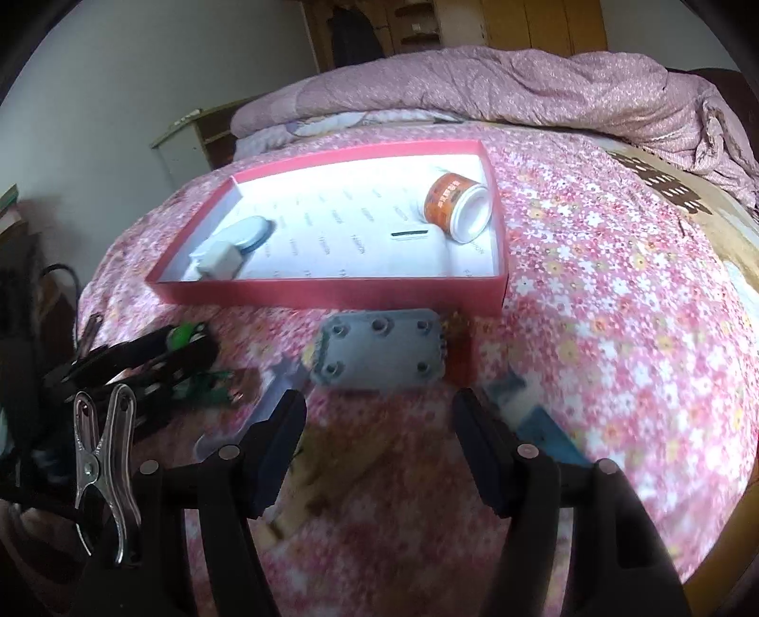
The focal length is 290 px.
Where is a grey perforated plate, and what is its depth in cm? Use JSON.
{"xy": [379, 353], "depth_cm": 14.8}
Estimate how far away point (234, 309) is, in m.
0.19
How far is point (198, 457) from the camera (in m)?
0.13
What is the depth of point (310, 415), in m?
0.14
